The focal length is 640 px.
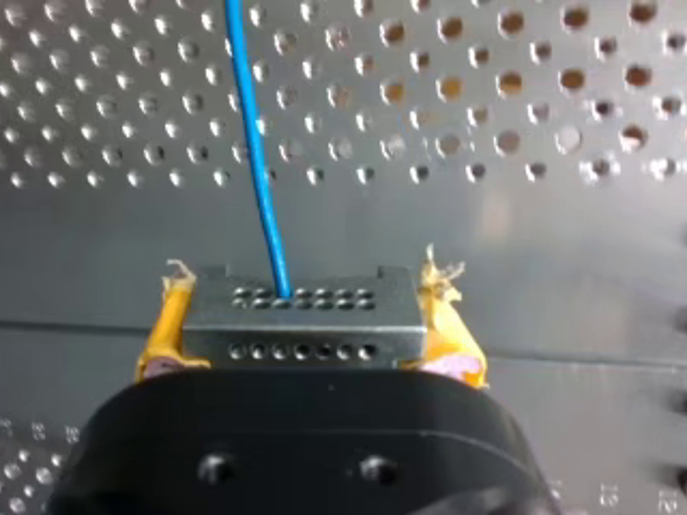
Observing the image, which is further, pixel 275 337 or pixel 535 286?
pixel 535 286

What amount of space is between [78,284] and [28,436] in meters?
0.090

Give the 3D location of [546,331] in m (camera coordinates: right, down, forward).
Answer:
(0.074, 0.027, 0.241)

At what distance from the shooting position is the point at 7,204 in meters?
0.286

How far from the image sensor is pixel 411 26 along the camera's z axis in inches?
9.06

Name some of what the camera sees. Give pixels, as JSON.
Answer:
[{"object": "slim blue cable", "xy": [256, 138]}]

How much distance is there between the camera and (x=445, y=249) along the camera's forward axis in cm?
24.4

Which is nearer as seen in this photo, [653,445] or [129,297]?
[653,445]

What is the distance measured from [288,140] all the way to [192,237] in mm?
59

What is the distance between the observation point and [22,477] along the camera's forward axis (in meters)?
0.319

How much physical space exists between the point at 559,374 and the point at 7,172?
0.248 m

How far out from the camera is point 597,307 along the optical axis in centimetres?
23.5

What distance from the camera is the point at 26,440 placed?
0.313m

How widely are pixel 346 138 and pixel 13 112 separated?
0.492 ft

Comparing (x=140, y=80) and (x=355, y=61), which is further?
(x=140, y=80)

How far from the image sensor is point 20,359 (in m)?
0.303

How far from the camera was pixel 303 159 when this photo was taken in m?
0.249

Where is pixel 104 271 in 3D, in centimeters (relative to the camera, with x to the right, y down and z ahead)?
(-10.7, 0.6, 28.1)
